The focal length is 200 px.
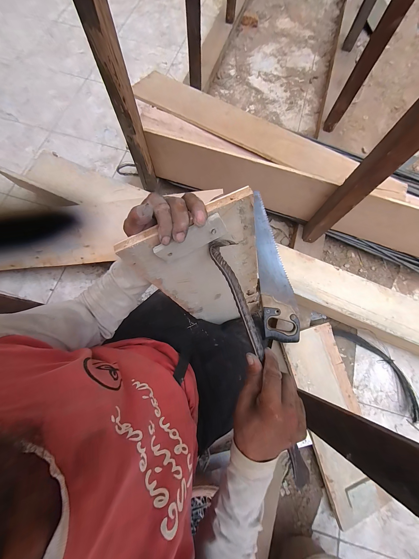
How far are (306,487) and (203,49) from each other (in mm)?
2013

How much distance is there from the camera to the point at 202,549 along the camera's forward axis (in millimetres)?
264

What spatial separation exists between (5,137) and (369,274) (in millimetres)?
1802

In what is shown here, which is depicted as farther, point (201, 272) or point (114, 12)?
point (114, 12)

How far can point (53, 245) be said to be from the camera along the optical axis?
718mm

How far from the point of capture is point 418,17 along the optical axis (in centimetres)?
134.8

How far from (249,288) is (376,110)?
1.424 metres

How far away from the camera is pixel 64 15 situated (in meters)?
1.205

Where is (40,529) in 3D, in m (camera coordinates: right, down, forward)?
(-0.111, 0.164, 0.133)

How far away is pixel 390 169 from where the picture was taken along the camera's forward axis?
0.474m

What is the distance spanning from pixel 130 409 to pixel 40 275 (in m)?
0.806

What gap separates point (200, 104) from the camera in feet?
2.695

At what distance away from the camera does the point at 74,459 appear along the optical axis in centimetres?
17.6

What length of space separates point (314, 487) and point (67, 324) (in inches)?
35.57

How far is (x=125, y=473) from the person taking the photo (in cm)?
19.9

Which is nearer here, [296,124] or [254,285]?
[254,285]

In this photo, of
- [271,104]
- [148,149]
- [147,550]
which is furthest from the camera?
[271,104]

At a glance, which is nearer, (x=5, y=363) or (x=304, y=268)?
(x=5, y=363)

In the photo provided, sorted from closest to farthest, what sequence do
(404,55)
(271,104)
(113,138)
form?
(113,138) < (271,104) < (404,55)

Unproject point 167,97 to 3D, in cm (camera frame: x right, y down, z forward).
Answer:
(-16.9, -72.8, 81.4)

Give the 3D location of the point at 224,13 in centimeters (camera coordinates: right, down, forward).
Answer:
(9.0, -158.2, 121.2)

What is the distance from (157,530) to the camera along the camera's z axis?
19.3cm

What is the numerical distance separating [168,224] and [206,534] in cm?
42.5
